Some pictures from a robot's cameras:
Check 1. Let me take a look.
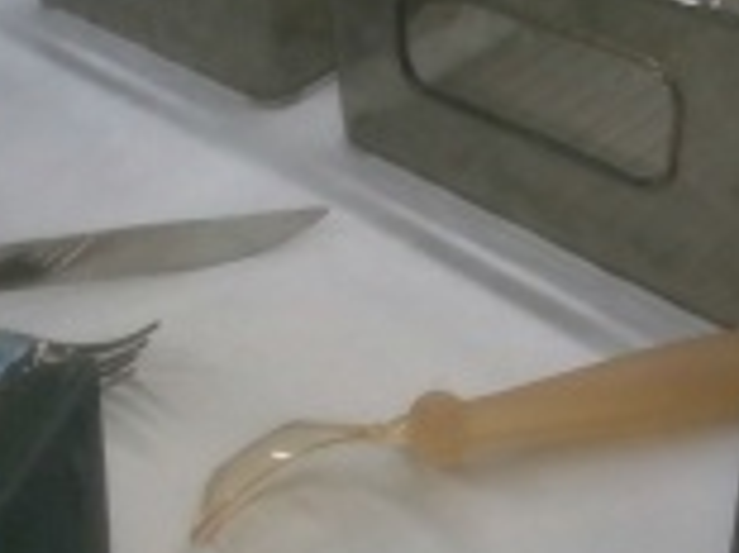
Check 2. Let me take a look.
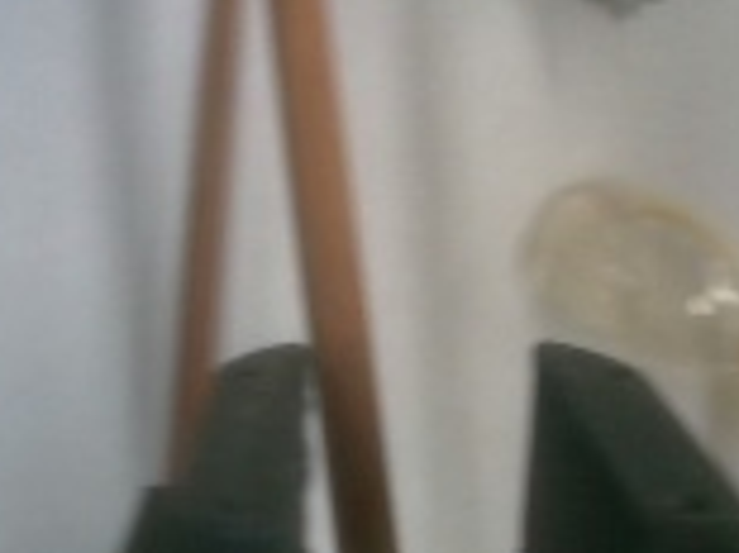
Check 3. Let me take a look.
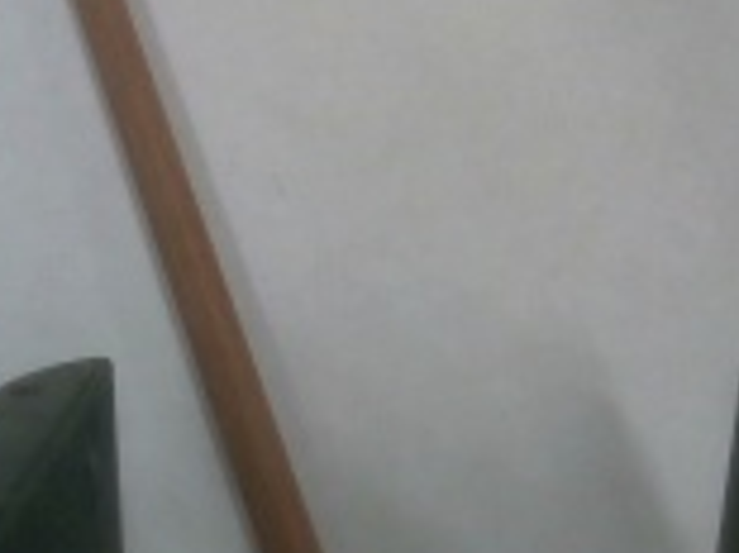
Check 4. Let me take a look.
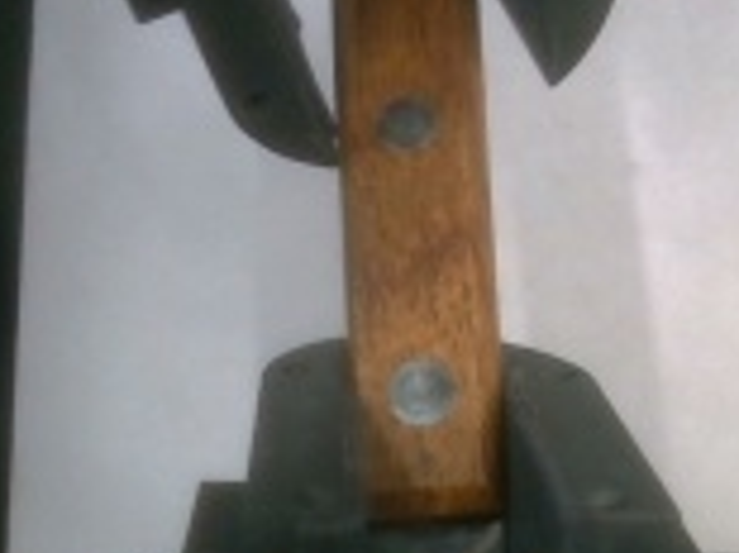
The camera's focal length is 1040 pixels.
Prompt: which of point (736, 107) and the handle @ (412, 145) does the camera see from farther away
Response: point (736, 107)

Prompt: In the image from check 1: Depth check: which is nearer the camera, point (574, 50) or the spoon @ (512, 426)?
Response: spoon @ (512, 426)

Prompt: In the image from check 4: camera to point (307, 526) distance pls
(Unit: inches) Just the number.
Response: 2.8

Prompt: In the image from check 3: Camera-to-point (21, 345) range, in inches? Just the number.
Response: 5.0

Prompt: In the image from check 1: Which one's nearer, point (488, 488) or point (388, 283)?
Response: point (488, 488)

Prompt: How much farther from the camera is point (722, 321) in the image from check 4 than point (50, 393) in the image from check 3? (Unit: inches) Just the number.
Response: 2.0

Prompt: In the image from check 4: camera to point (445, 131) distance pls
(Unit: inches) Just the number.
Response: 3.4

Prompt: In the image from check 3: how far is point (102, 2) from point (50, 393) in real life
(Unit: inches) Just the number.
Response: 2.5

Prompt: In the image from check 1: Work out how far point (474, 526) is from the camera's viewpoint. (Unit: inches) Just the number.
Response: 8.2

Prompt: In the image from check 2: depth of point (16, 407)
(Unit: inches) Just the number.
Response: 6.2

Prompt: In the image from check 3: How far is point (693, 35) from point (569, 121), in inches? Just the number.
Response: 0.8

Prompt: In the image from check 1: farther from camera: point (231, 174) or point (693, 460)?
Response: point (231, 174)

